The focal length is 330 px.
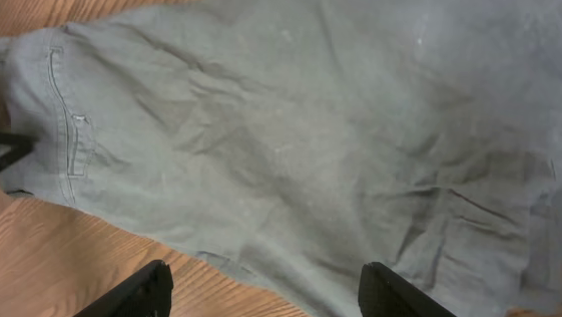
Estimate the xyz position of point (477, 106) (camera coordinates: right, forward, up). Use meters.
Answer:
(0.134, 0.228, 0.035)

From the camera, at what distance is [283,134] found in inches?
11.10

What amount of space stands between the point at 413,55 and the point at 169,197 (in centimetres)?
26.2

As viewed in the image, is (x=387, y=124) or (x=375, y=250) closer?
(x=387, y=124)

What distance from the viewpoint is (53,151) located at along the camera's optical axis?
33.7 centimetres

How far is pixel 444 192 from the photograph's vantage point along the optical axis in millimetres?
250

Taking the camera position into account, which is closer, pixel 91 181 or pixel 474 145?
pixel 474 145

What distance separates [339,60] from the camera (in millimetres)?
251

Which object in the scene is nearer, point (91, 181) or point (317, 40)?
point (317, 40)

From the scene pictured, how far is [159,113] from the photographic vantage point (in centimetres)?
31.4

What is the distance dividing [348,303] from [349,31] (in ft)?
0.773

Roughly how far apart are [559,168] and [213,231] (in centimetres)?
28.6

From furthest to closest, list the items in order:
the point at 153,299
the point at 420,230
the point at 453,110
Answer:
1. the point at 420,230
2. the point at 453,110
3. the point at 153,299

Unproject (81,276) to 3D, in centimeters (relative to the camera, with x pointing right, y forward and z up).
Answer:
(-28.0, 43.8, -16.5)

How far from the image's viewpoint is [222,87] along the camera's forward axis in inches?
11.39

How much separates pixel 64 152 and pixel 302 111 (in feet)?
0.855

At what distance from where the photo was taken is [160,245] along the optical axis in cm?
36.8

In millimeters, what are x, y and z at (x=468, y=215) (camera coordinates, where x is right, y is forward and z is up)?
(140, 248, -42)

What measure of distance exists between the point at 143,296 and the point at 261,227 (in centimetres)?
24.2

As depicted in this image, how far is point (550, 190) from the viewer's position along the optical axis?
0.744ft

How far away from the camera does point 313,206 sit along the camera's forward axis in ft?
0.950

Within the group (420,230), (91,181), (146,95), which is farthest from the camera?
(91,181)

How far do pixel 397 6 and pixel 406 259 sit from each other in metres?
0.195
